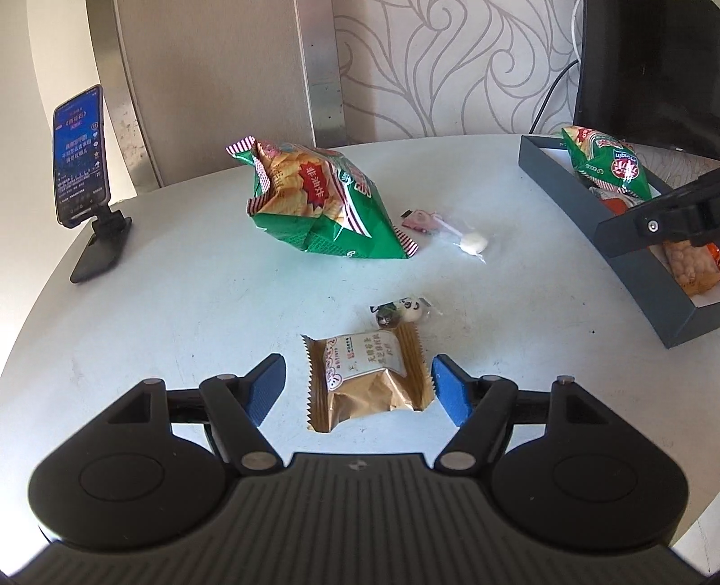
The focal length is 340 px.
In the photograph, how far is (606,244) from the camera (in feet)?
0.453

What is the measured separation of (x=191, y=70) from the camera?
1.280 ft

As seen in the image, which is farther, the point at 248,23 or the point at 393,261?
the point at 248,23

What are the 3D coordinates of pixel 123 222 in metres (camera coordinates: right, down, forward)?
(-0.291, -0.073, 0.336)

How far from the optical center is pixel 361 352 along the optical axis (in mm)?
144

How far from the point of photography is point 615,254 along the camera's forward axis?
13.6 centimetres

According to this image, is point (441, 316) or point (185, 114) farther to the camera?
point (185, 114)

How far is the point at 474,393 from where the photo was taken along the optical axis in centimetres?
10.2

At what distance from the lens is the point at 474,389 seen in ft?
0.337

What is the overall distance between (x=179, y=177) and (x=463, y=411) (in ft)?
1.885

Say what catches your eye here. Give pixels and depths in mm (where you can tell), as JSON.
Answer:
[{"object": "dark monitor", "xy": [653, 68]}, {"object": "wrapped lollipop", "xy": [449, 231], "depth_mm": 268}, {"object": "brown-and-white biscuit packet", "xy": [366, 380], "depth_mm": 134}, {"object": "small panda candy", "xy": [402, 311], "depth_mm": 203}, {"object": "green chip bag", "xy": [321, 200], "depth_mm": 206}, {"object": "black stand", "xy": [103, 249], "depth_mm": 298}]

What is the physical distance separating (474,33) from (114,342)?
0.670m

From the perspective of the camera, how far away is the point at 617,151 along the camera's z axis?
0.255 meters

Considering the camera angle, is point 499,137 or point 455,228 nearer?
point 455,228

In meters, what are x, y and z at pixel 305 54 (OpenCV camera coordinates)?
(-0.078, -0.330, 0.401)

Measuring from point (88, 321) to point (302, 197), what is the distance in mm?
227

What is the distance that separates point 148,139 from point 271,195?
44.3 cm

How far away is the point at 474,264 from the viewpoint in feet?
0.786
